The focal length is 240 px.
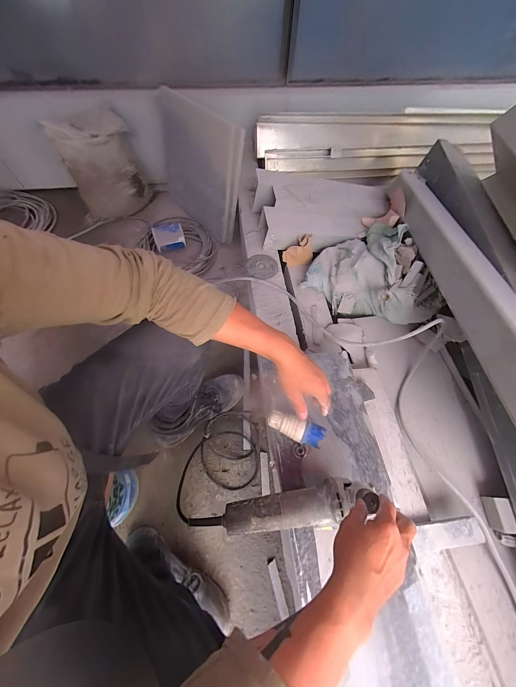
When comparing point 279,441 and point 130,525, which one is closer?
point 279,441

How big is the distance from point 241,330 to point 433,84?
140.2 cm

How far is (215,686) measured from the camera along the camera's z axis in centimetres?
21.5

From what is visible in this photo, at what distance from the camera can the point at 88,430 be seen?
0.392m

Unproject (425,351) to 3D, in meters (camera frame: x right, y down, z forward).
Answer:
(0.481, 0.023, 0.702)

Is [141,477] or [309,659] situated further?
[141,477]

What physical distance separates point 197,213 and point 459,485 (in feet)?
4.386

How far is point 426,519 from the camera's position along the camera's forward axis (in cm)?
49.9

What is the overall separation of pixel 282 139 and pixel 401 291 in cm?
83.7

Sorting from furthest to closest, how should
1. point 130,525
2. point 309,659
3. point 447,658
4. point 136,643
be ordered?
point 130,525, point 447,658, point 136,643, point 309,659

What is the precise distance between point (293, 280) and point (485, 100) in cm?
114.5

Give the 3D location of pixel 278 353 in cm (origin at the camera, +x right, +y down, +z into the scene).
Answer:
(3.2, 1.6, 37.4)

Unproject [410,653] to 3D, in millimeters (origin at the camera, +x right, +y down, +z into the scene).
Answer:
(237, 482, 380)

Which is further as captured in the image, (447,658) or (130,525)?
(130,525)

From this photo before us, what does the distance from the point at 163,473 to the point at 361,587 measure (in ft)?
1.969

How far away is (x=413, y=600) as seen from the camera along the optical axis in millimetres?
410

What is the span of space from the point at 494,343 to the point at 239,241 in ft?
3.004

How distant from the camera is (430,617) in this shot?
40.3cm

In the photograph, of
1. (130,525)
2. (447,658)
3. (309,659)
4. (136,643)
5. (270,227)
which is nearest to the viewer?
(309,659)

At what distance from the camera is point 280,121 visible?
0.966m

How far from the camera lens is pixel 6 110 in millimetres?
921

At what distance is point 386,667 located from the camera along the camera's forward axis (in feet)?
1.220

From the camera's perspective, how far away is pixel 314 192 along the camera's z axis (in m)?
0.873
